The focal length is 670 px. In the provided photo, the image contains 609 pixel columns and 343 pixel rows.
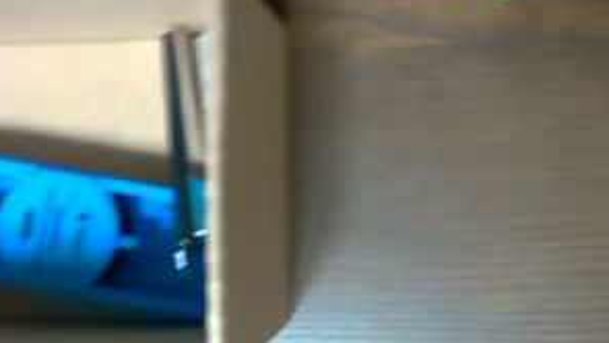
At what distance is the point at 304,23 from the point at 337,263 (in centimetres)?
10.9

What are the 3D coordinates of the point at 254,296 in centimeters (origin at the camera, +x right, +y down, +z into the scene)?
(-1.7, 4.5, 24.5)

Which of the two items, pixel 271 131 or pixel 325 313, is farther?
pixel 325 313

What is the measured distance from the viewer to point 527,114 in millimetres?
287

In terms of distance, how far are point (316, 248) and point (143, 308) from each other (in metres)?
0.081

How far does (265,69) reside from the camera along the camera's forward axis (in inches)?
10.41

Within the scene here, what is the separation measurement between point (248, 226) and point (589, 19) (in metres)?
0.173

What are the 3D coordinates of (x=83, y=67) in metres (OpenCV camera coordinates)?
(-0.102, -0.048, 0.325)

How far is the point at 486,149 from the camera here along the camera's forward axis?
0.952ft

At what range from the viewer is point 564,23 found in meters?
0.285

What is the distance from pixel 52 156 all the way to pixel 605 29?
0.259 meters

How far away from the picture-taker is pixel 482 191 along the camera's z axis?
290mm

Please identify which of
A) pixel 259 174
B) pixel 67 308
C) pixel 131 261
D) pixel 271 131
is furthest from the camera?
pixel 67 308

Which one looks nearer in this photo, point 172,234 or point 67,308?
point 172,234

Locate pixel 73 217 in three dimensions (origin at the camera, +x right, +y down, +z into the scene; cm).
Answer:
(-9.7, 2.0, 29.4)

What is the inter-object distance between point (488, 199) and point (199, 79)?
0.450 ft

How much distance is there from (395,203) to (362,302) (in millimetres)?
47

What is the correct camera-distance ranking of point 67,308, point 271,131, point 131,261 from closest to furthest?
point 271,131, point 131,261, point 67,308

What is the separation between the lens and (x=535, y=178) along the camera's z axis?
28.6cm

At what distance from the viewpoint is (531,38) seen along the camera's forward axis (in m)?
0.288

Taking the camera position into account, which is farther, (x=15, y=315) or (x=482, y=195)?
(x=15, y=315)

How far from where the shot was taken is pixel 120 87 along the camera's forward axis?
1.053 feet

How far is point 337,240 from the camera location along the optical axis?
0.301 m
